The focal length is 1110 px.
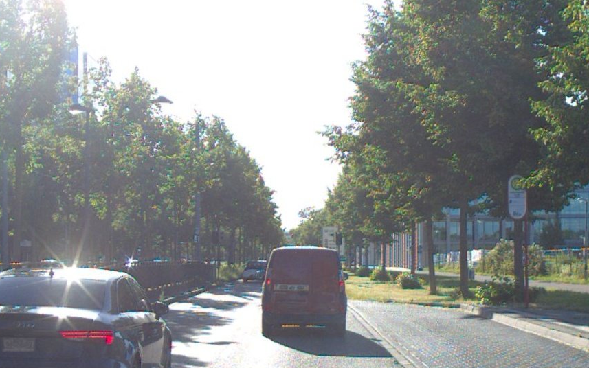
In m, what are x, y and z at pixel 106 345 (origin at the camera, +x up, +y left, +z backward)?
(-1.29, 1.57, -9.28)

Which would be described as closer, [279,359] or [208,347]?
[279,359]

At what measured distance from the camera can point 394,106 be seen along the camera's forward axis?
134ft

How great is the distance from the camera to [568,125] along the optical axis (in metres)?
21.4

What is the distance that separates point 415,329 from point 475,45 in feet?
30.4

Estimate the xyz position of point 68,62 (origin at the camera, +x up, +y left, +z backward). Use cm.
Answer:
(231, 453, -2263)

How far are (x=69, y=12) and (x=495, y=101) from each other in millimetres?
12462

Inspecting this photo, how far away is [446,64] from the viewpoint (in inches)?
1176

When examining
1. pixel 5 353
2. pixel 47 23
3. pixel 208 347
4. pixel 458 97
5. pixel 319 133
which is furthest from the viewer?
pixel 319 133

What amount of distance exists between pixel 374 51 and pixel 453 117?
409 inches

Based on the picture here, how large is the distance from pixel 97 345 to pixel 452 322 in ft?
56.8

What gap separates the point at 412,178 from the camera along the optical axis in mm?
49622

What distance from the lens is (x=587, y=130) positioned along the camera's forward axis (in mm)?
22685

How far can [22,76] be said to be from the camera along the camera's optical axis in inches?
844

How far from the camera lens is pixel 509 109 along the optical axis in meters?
30.9

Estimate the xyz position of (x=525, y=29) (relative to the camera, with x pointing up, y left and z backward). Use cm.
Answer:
(398, -626, -3011)

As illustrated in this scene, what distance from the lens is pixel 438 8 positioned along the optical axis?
100 feet

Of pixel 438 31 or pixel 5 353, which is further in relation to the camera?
pixel 438 31

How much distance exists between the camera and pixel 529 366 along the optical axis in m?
15.4

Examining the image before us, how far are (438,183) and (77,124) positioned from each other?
46.2 ft

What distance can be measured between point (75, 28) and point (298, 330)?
7594 millimetres

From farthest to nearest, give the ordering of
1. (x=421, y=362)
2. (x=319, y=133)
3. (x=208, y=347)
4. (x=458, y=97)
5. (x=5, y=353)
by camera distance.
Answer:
1. (x=319, y=133)
2. (x=458, y=97)
3. (x=208, y=347)
4. (x=421, y=362)
5. (x=5, y=353)

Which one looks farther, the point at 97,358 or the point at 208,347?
the point at 208,347
